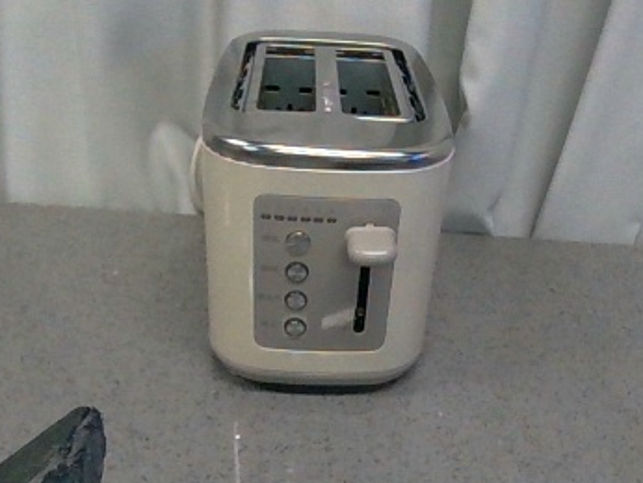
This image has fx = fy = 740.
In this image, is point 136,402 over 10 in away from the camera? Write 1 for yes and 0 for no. 1
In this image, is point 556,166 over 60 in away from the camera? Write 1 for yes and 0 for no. 0
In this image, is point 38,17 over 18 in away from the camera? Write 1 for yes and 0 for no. 1
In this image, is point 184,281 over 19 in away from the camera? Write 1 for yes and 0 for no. 1
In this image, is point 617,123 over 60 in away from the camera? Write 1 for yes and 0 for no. 0
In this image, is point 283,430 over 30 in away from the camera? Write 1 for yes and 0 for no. 0
